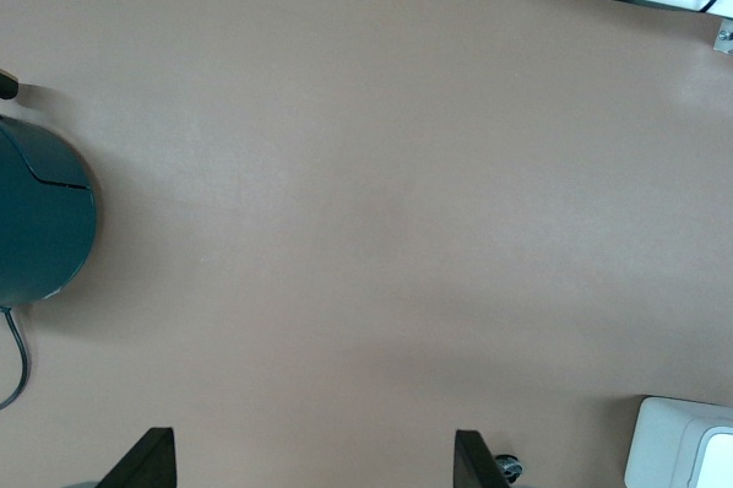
**Tell me which way, left or right, the TCP should go for the dark teal drum at (9, 222).
1: right
2: left**
2: left

**how far in front of the tool tip is the dark teal drum at (9, 222), along the approach
1: 28.3 cm
2: 13.3 cm**
1: 28.3 cm

